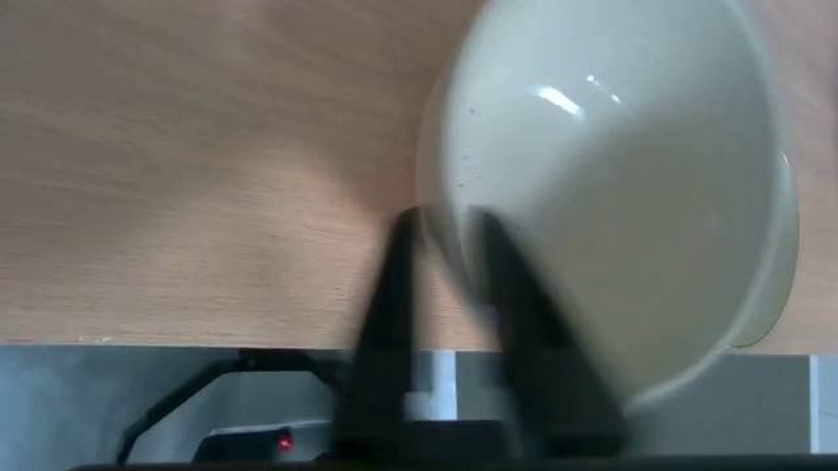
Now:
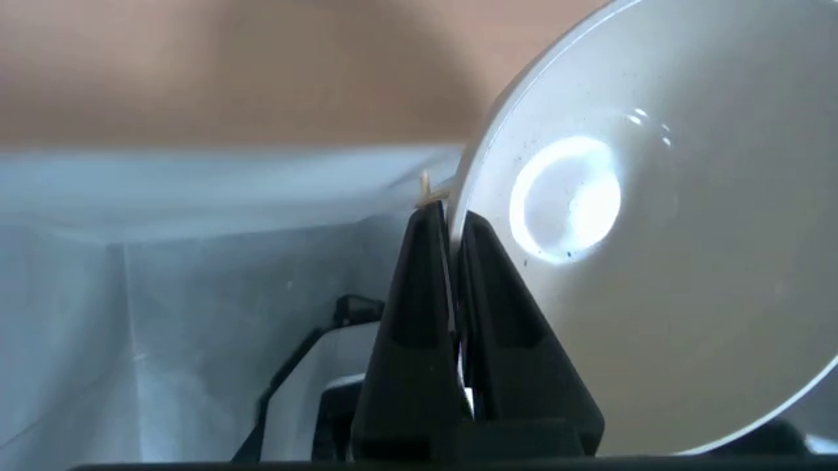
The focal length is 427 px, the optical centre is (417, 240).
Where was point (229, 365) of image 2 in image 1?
[105, 379]
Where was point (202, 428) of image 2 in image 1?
[50, 446]
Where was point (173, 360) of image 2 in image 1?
[33, 364]
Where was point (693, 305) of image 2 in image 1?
out of view
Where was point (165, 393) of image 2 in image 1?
[12, 401]
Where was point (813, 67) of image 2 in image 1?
out of view
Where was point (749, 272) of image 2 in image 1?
out of view
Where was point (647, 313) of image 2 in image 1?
out of view
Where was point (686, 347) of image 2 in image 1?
out of view
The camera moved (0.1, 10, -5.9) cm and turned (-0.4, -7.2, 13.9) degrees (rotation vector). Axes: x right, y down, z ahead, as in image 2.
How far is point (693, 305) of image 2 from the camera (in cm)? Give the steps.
Same point in image 1: out of view, so can't triangulate
Depth by eye: about 16.6 cm
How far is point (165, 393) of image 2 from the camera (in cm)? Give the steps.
Same point in image 1: (12, 401)
Lens distortion: small
With the camera's turn undone = (12, 401) rotated by (0.4, 7.2, -13.9) degrees = (147, 460)
Parallax in y = 460 - 393 = 67 px
Pixels from centre = 460 - 240 = 220 px
Depth = (focal length * move down - pixels from centre * move ahead) / parallax = (427 * 10 - 220 * (-5.9)) / 67 = (4270 - (-1298)) / 67 = 5568 / 67 = 83.1 cm
